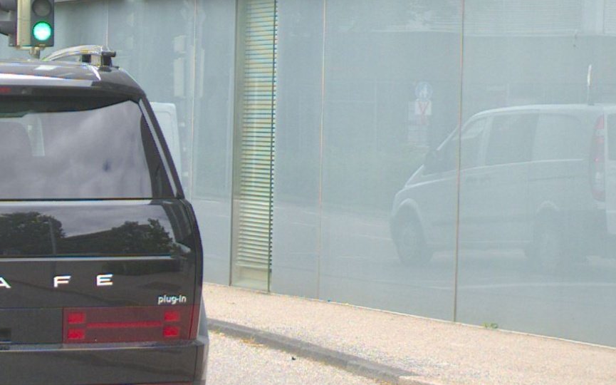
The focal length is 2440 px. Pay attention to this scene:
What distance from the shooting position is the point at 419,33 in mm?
19963

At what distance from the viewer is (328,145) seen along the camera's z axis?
21.4 m

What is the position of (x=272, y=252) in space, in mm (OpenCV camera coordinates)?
(-329, 554, 22679)

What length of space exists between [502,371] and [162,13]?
36.3 feet

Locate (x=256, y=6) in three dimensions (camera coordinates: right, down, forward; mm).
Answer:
(-486, -1741, 22933)

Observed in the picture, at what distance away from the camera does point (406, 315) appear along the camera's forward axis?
1954cm

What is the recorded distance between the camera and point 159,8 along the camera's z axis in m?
25.3

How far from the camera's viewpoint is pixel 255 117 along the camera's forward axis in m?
23.0

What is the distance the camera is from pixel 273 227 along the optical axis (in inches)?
894

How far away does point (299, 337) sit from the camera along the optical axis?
16.7 metres

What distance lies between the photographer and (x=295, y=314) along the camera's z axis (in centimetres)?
1906

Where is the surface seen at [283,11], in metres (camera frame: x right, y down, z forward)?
(-0.23, -1.65, 22.39)

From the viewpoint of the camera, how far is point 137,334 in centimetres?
777
